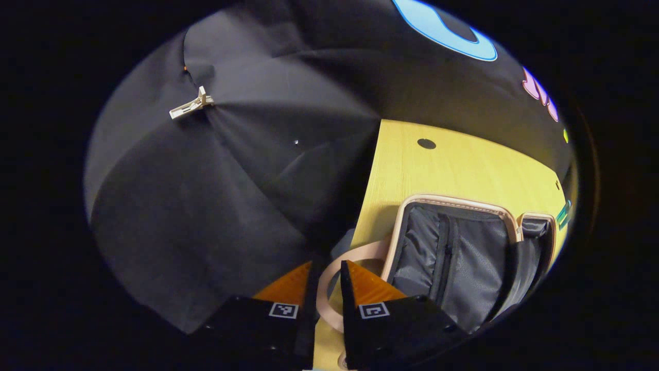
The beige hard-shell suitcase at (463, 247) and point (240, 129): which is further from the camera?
Point (240, 129).
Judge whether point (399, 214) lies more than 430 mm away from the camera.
No.
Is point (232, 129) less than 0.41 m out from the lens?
Yes.
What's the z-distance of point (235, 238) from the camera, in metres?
0.315 m.
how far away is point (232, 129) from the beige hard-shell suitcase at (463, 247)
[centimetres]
47.7 cm.
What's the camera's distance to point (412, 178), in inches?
12.9 in.
